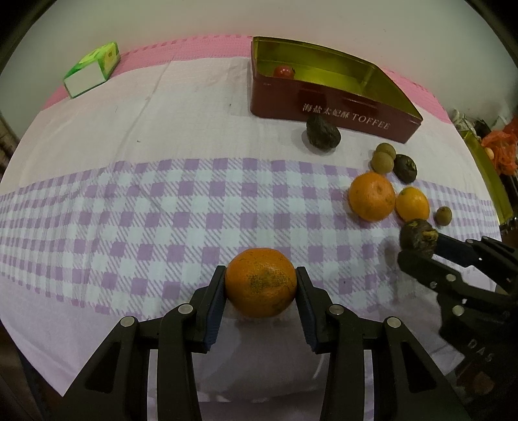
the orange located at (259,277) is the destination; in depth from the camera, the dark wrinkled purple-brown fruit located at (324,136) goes closer
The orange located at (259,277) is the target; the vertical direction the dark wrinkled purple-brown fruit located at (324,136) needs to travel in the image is down.
